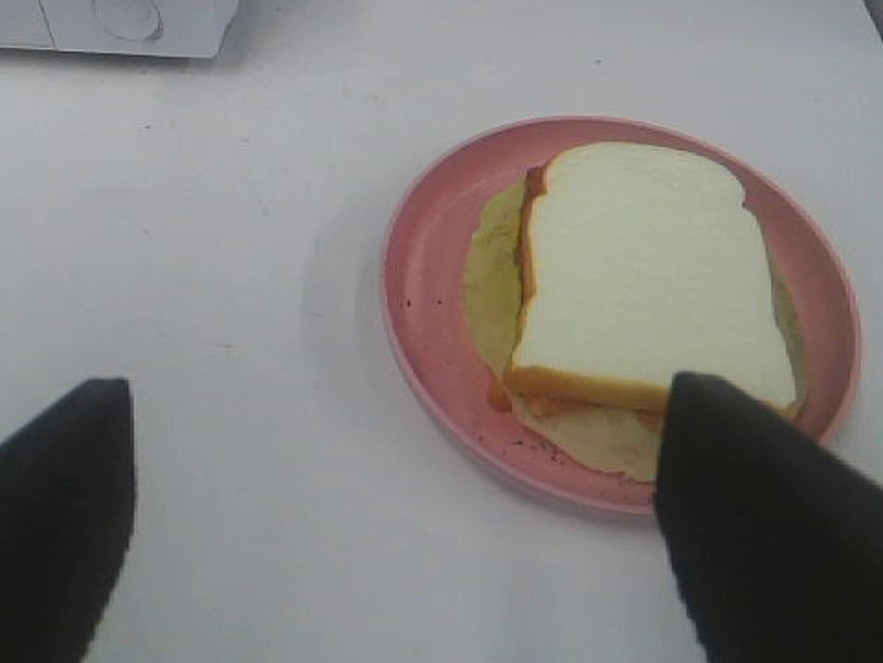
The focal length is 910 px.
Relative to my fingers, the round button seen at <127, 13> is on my left.
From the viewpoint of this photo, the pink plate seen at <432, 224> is 0.445 m away.
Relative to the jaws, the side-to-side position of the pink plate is 0.023 m right.
